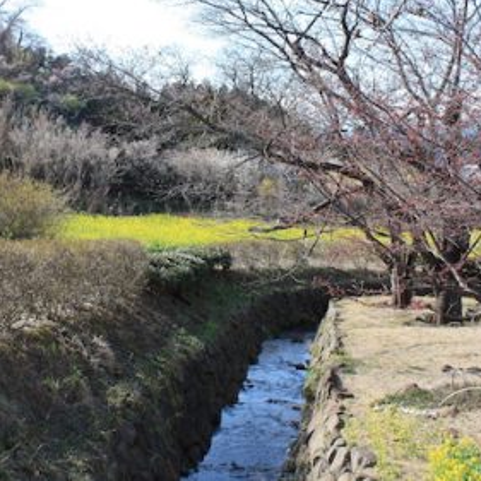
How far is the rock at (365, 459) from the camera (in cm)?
586.5
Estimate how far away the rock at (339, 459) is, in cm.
624.2
